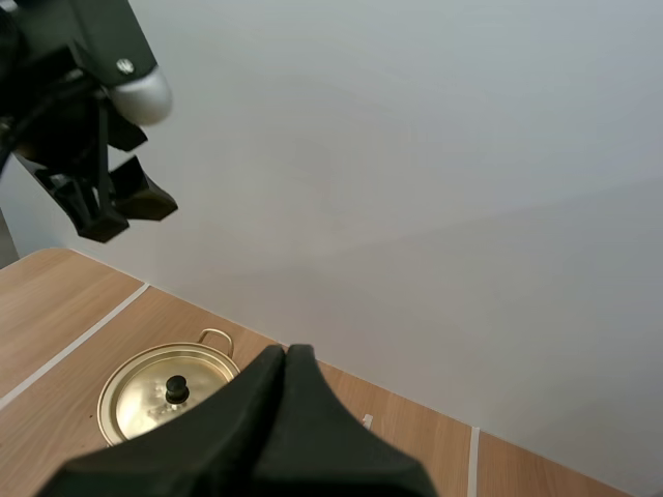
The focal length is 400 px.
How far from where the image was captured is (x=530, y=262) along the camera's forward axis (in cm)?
46.0

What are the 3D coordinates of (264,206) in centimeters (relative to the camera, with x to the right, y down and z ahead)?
(-9.5, -6.3, 55.2)

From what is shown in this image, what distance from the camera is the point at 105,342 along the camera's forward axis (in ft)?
2.032

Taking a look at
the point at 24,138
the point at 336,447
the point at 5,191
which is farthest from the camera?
the point at 5,191

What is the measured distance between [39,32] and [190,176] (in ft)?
1.234

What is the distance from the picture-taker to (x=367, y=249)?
52.9 centimetres

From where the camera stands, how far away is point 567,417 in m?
0.556

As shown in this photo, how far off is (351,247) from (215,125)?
0.772 ft

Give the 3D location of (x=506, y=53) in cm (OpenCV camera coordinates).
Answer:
(15.7, -18.2, 36.3)

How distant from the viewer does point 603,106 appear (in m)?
0.359

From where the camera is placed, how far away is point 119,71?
19.4 cm

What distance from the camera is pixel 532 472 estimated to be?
58.5 cm

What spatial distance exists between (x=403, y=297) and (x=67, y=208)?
0.412 m

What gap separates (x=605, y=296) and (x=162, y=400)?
536mm

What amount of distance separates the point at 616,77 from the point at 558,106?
1.85 inches

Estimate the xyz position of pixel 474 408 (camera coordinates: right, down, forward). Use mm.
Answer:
(215, 238, 609)

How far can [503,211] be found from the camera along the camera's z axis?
441 mm

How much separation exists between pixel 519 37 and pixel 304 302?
0.434 meters

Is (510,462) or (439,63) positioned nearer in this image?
(439,63)

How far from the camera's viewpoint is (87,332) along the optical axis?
2.055 ft

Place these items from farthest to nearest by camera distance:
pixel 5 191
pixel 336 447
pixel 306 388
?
pixel 5 191 → pixel 306 388 → pixel 336 447

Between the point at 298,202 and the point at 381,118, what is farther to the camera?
the point at 298,202
